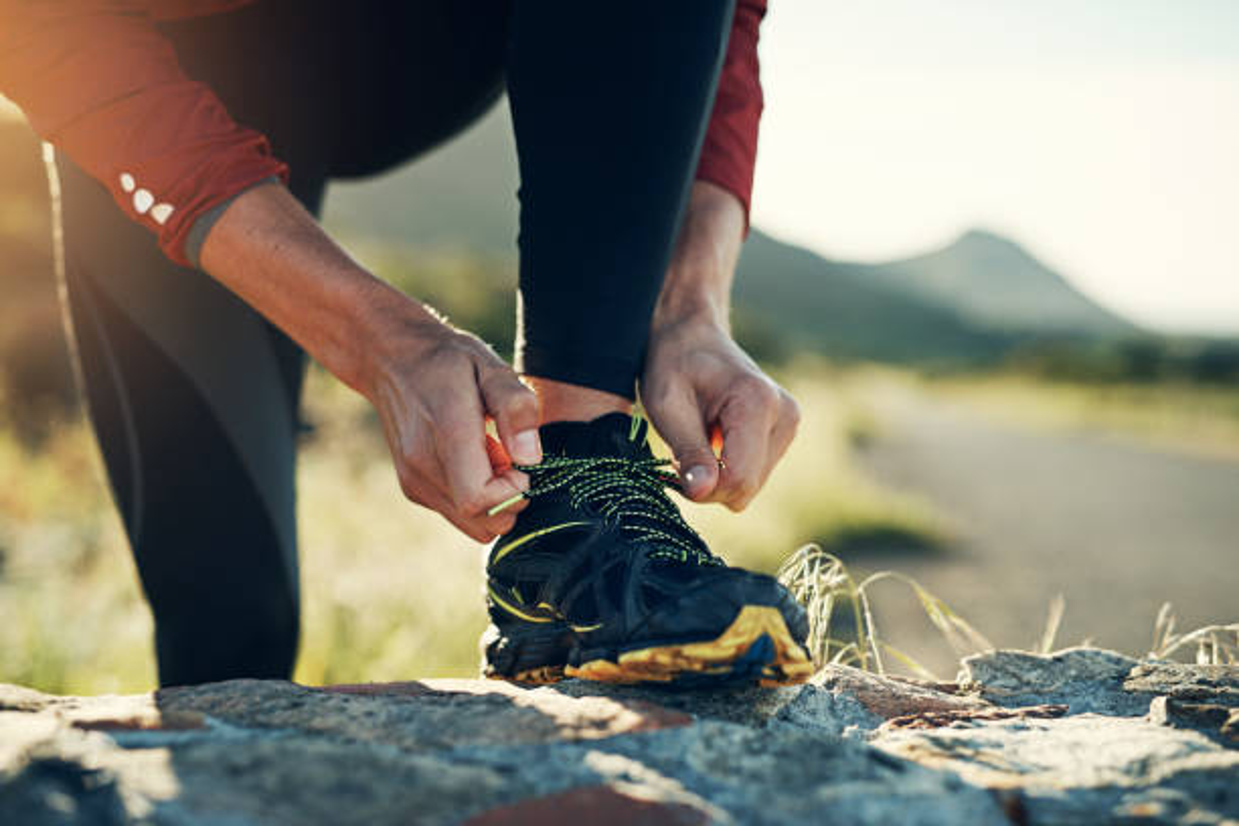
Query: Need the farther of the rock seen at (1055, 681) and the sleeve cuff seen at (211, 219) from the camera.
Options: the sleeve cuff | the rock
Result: the rock
